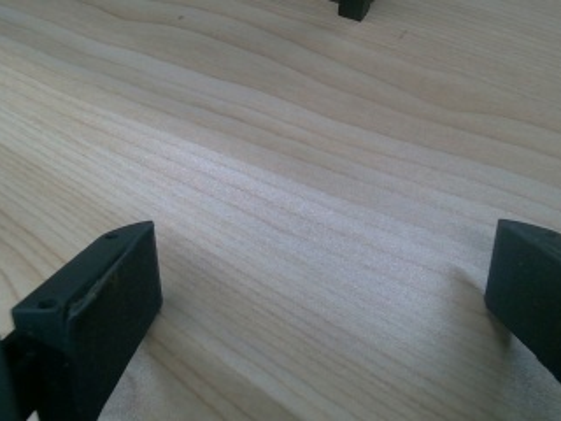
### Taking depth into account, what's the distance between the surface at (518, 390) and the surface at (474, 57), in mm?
120

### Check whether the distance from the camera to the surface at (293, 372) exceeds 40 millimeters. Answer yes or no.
yes

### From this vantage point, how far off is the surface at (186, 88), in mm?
144

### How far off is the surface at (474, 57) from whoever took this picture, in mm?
147

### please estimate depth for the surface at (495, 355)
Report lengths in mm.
91

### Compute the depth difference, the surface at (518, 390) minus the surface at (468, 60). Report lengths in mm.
-60

